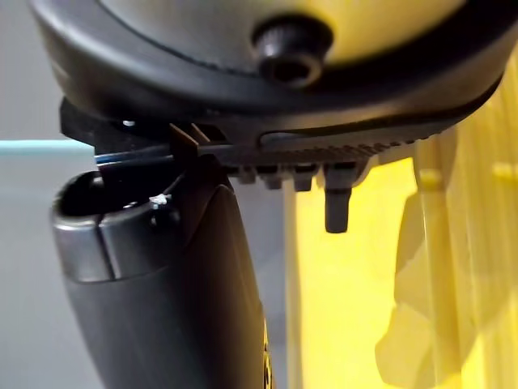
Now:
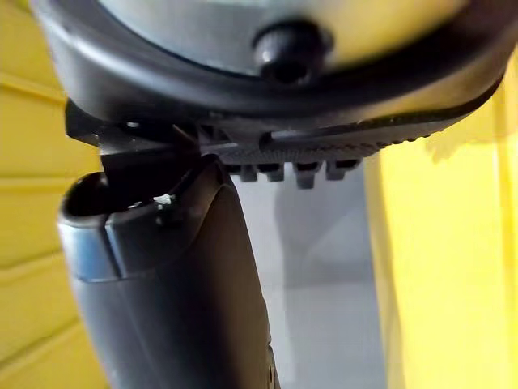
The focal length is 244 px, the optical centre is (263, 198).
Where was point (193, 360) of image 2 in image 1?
moved
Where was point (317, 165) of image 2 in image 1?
on the gripper
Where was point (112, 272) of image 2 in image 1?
moved
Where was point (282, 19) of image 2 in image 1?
moved
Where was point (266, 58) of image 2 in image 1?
moved
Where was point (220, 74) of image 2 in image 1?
moved
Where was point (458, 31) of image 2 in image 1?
on the gripper
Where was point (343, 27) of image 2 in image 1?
moved
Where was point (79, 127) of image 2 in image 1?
on the gripper
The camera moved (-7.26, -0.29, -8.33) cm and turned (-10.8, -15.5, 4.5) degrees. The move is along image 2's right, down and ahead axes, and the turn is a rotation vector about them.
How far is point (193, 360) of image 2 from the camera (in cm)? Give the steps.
Same point in image 1: it moved, so can't triangulate
Estimated depth ~ 6.0 cm
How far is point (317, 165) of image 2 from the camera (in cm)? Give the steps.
Same point in image 1: it moves with the camera, so can't triangulate
Estimated depth ~ 9.5 cm
